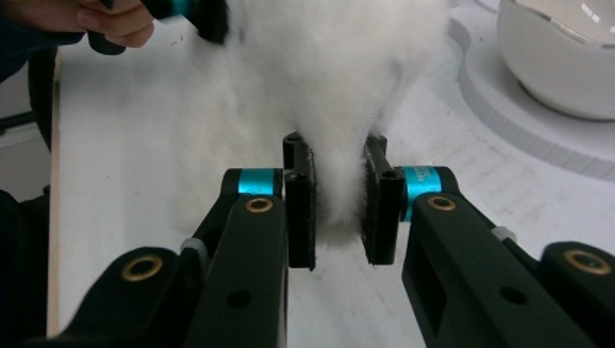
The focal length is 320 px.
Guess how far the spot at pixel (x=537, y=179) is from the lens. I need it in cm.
18.6
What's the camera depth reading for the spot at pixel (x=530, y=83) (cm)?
19.3
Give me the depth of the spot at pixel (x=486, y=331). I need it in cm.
4.7
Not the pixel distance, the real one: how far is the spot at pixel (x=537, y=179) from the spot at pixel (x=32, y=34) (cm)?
34.7
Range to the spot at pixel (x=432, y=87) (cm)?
24.5
